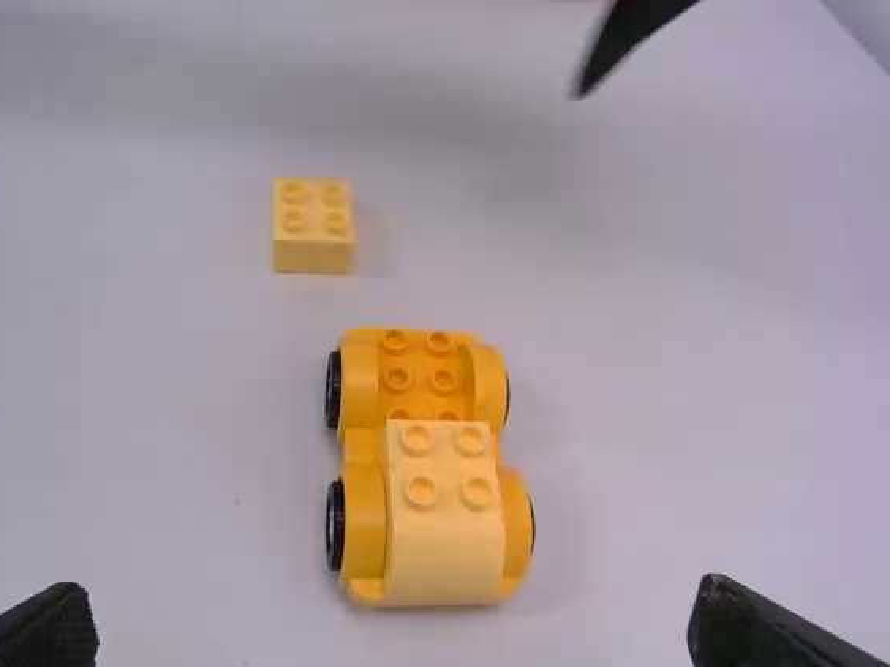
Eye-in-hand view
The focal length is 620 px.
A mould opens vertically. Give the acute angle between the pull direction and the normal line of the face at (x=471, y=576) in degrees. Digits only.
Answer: 57
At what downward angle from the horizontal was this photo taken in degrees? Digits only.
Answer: 51
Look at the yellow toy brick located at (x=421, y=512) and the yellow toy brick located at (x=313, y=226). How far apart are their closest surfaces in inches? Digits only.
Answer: 3
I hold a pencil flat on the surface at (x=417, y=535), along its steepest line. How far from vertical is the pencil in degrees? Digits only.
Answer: 62
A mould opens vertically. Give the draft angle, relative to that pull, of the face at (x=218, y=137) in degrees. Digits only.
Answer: 90
